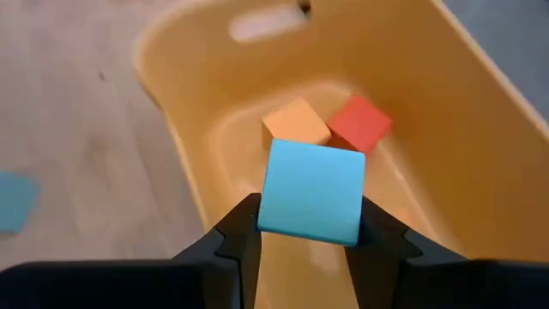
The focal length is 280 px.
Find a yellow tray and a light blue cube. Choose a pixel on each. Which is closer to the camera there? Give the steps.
Yellow tray: at (446, 146), depth ≈ 15.2 cm
Light blue cube: at (310, 191), depth ≈ 8.3 cm
Compare the depths: 8.3 < 15.2
Answer: light blue cube
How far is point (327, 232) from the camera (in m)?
0.08
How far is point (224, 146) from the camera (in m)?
0.18
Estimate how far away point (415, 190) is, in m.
0.17
